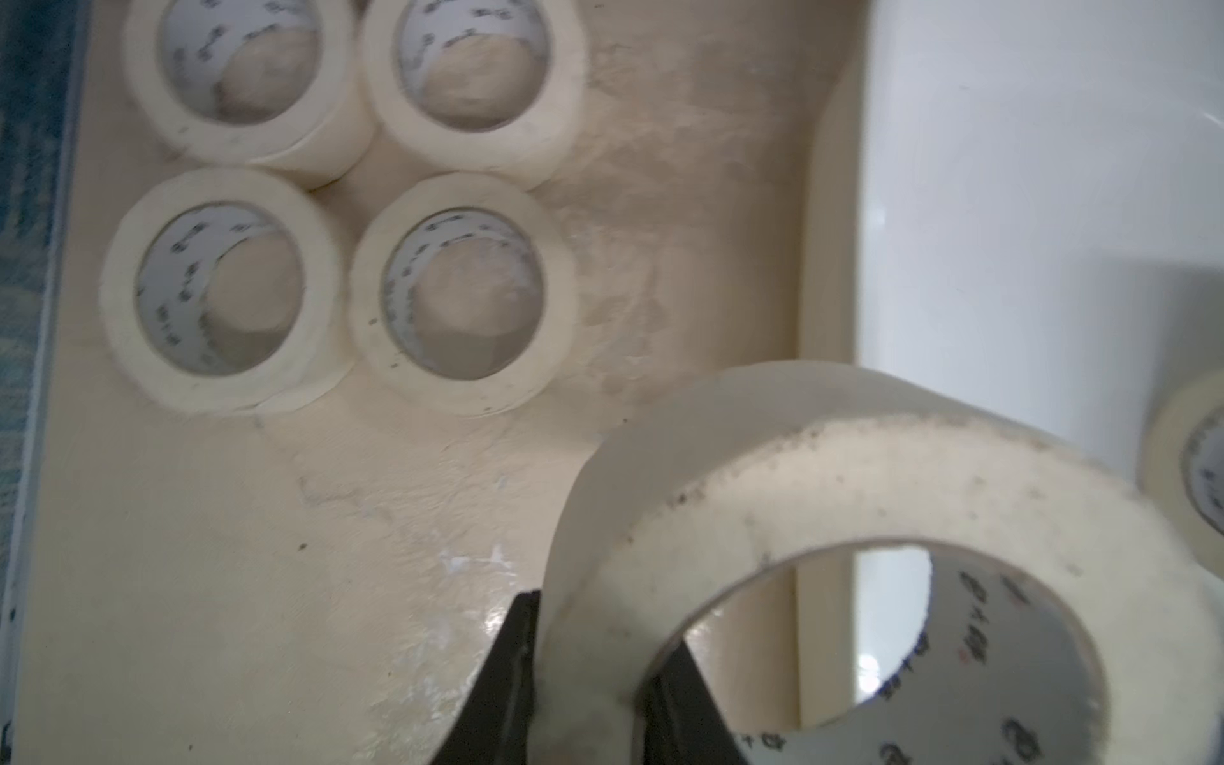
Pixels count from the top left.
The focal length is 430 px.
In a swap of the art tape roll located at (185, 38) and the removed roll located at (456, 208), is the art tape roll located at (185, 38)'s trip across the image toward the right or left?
right
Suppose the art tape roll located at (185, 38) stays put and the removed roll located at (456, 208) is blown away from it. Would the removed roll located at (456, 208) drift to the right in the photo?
yes
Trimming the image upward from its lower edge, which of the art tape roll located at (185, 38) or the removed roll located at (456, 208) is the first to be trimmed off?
the removed roll
